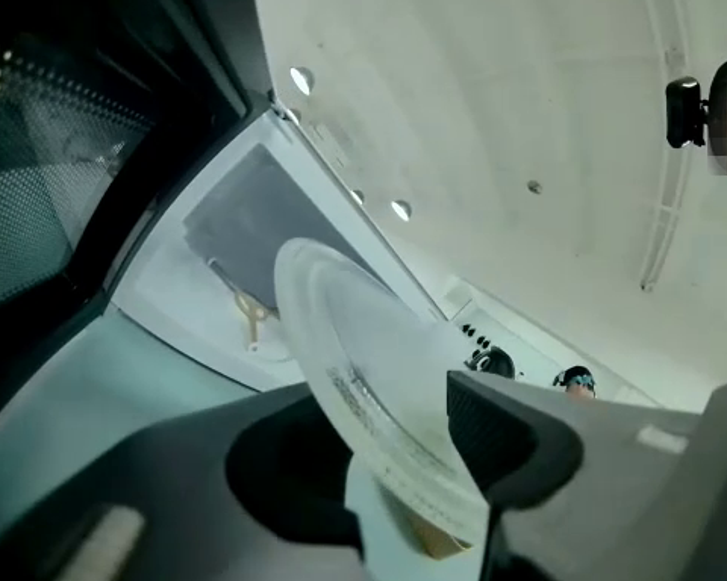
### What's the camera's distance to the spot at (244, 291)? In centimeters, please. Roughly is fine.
Estimated at 35 centimeters.

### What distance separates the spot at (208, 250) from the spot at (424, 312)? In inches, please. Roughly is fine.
Somewhere around 13 inches.

